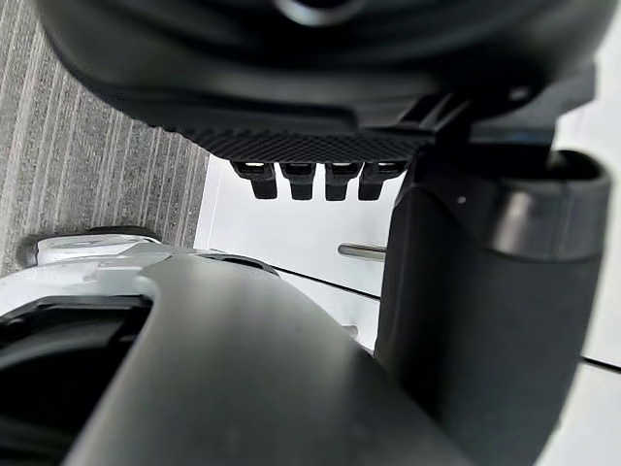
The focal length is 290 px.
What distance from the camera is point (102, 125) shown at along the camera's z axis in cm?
46.4

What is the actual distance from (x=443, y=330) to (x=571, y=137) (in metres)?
0.132

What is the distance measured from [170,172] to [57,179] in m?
0.160

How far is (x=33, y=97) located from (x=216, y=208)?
298 mm

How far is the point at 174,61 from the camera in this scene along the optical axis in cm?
4.2

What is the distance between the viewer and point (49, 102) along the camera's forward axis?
421 millimetres

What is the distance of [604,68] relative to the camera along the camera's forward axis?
0.118 metres

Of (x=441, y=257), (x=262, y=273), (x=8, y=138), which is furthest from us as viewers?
(x=8, y=138)

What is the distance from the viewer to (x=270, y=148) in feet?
0.244

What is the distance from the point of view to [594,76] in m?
0.051

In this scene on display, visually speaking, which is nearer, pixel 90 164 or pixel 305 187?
pixel 305 187

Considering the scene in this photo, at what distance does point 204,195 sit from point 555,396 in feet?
1.980

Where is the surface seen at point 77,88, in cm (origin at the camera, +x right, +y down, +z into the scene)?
(-38.4, -25.2, 43.9)

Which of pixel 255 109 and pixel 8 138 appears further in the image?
pixel 8 138

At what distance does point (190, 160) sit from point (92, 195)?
169 mm

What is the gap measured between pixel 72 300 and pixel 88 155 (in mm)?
521

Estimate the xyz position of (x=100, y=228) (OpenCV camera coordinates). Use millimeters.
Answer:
(-373, -38, 480)

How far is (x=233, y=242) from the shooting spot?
1.355ft

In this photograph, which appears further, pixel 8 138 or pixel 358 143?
pixel 8 138

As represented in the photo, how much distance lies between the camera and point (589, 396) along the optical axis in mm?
112

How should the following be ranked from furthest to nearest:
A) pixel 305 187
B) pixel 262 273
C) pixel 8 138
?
pixel 8 138 > pixel 305 187 > pixel 262 273

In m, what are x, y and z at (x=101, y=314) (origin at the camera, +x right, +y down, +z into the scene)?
(-0.055, 0.015, 0.070)

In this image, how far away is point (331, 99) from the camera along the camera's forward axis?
0.156ft
